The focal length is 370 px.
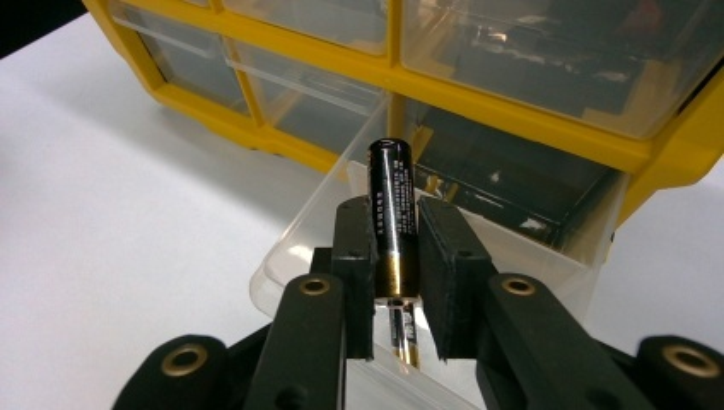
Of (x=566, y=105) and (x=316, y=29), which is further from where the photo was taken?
(x=316, y=29)

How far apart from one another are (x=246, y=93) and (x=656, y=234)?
0.311 m

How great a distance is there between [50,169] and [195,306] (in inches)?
8.16

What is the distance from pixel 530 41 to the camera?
144 millimetres

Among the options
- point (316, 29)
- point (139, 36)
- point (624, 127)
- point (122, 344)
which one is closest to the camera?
point (624, 127)

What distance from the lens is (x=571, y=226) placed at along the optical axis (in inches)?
8.32

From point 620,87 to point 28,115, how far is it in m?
0.494

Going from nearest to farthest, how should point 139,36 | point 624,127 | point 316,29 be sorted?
point 624,127, point 316,29, point 139,36

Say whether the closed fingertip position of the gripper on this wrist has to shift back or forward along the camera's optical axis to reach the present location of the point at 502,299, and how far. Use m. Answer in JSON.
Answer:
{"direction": "back", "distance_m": 0.045}

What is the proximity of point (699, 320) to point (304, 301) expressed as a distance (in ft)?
0.896

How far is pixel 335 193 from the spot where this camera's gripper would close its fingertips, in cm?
7.3

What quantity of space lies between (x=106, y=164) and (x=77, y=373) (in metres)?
0.177

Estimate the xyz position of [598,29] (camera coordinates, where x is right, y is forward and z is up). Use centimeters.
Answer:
(8.3, 12.9, 6.1)

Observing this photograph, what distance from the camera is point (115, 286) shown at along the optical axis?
0.851 ft

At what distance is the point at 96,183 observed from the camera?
315 millimetres

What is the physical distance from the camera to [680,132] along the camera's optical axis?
5.14 inches

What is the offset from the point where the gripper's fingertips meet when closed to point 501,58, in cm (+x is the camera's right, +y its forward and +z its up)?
(5.0, 4.3, 6.8)

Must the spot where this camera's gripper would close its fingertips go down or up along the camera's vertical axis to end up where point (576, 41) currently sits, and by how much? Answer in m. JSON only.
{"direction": "up", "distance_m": 0.066}

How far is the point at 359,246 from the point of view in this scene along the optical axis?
81 millimetres

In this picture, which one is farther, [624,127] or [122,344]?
[122,344]

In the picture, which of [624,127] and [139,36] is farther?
[139,36]

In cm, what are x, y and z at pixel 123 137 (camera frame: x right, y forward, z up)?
(-22.2, 34.4, 6.3)

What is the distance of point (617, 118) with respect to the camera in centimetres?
14.7

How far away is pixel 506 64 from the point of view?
156mm

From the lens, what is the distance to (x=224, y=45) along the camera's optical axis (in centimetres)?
23.7

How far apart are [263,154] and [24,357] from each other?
0.210 meters

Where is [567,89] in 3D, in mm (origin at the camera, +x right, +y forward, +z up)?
(84, 150, 47)
